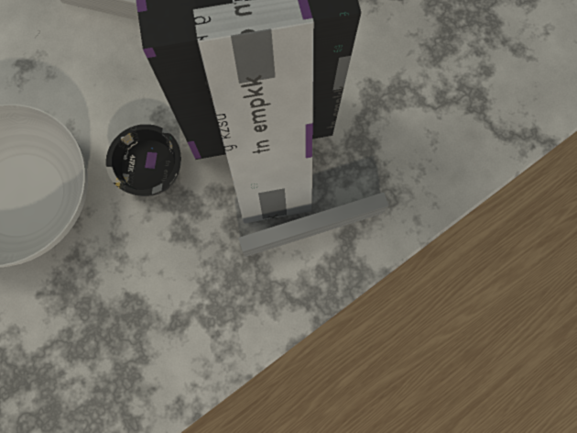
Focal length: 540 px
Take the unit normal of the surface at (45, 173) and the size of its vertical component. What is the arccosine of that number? 0 degrees.
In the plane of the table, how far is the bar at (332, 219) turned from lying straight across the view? 18 degrees.
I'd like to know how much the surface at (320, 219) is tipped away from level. 0 degrees.
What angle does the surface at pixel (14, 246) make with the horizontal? 31 degrees.
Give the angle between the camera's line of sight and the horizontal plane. 77 degrees.
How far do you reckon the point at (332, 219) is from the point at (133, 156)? 16.0 centimeters.
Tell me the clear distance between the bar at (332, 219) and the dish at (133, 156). 6.5 centimeters.
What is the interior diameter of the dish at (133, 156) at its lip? 4.7 centimeters.
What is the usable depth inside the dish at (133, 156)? 1.4 centimeters.
